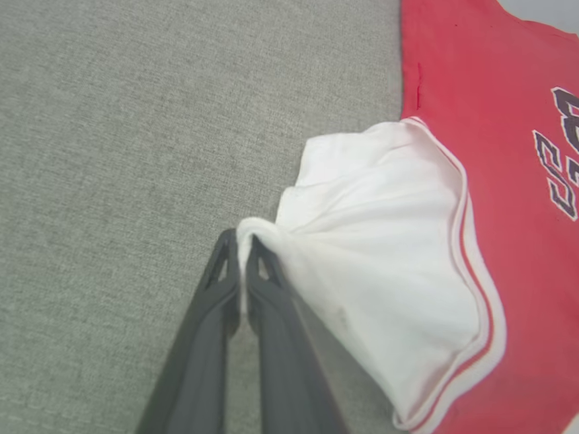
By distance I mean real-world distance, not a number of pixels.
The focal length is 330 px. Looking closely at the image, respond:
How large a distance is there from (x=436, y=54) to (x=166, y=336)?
0.269 meters

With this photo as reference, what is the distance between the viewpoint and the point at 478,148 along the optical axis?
0.218 m

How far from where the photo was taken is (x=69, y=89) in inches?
5.87

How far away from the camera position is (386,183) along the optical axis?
17.1 centimetres

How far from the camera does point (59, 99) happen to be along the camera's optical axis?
146 mm

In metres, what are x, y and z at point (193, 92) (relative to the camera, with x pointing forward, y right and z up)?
(0.169, -0.052, 0.068)

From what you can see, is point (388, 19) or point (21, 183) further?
point (388, 19)

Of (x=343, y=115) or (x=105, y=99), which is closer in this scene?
(x=105, y=99)

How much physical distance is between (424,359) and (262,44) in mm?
195

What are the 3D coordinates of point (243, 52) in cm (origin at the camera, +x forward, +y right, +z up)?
(19.4, -2.8, 10.1)

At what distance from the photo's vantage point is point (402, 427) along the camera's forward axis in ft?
0.464

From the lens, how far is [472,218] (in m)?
0.186

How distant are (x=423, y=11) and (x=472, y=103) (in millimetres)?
106

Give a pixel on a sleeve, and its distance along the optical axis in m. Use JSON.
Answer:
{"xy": [379, 251], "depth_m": 0.154}

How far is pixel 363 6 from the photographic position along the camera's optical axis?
0.869ft

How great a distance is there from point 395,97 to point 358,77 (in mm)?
27

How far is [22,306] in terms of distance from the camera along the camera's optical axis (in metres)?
0.113

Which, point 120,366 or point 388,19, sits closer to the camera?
point 120,366
